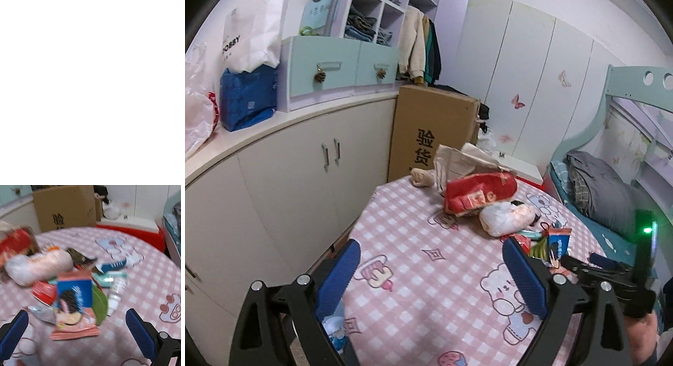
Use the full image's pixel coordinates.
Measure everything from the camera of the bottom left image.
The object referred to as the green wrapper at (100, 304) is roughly 5.1 centimeters long.
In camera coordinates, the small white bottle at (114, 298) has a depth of 17.0 centimeters.
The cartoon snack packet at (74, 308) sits 15.3 centimeters from the camera.
